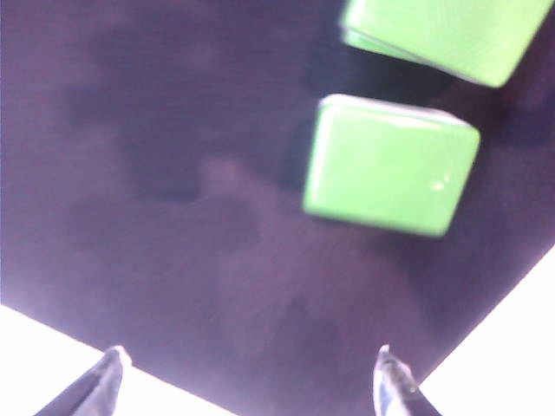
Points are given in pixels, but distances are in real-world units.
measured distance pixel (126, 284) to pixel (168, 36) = 12.1 cm
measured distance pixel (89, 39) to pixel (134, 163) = 5.0 cm
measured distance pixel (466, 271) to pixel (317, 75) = 10.8 cm
